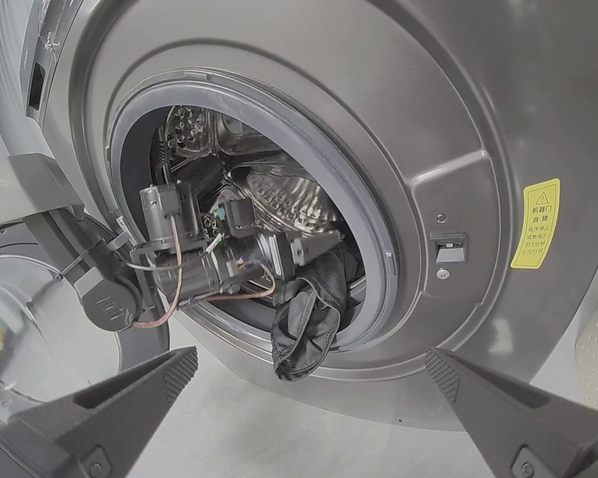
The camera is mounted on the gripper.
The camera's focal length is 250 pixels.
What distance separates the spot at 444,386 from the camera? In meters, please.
0.080 meters.

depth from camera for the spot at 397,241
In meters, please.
0.143 meters.

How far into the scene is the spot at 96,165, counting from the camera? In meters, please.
0.243 meters.

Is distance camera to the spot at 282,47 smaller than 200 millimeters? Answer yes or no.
Yes.

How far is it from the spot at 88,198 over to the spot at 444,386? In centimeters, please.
45.3 centimeters.

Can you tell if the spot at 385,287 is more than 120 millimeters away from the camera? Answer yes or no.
Yes.

